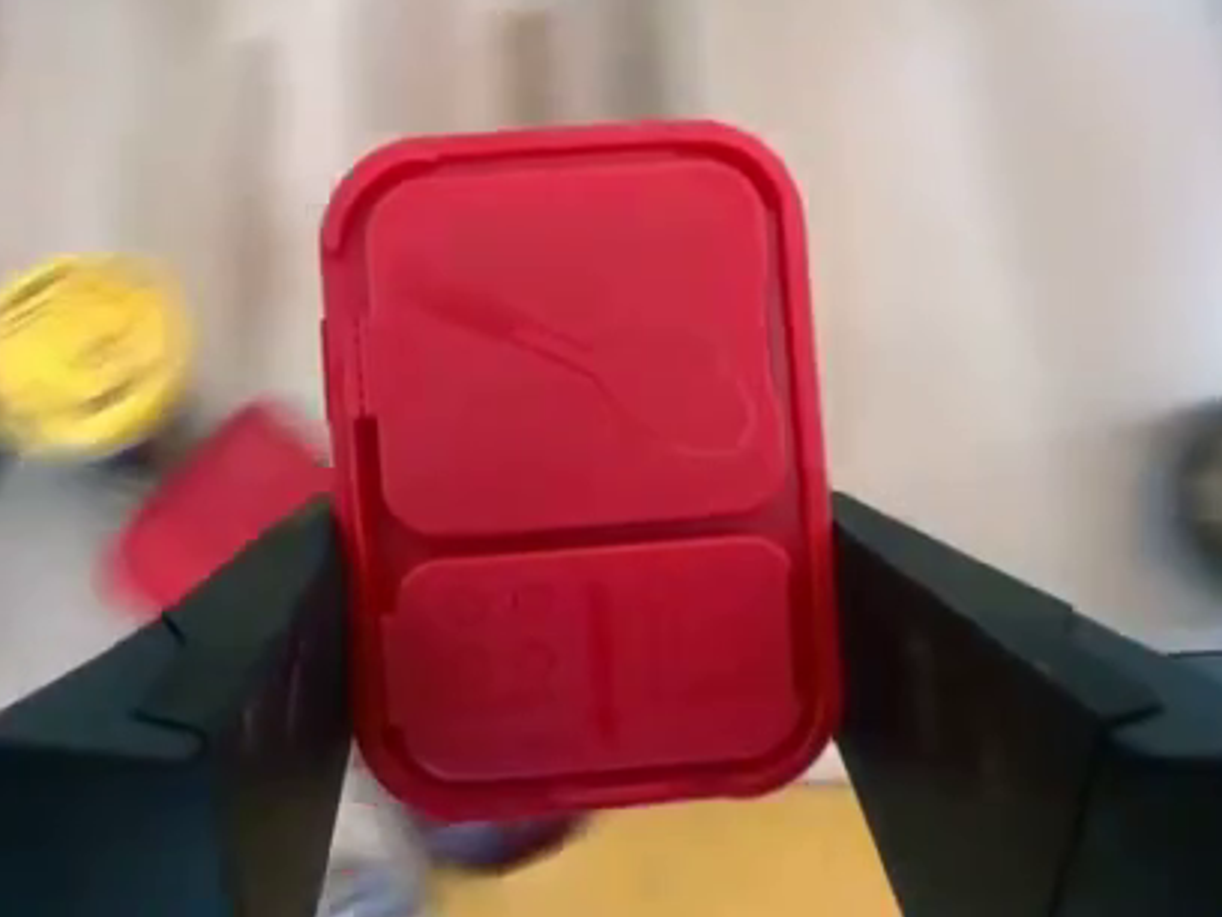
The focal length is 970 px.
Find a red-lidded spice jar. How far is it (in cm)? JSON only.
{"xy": [582, 457], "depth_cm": 9.1}
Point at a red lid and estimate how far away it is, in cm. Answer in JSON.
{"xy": [408, 549], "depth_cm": 9.2}
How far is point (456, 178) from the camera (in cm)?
9.2
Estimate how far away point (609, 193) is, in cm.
9.2
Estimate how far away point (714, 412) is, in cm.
9.0
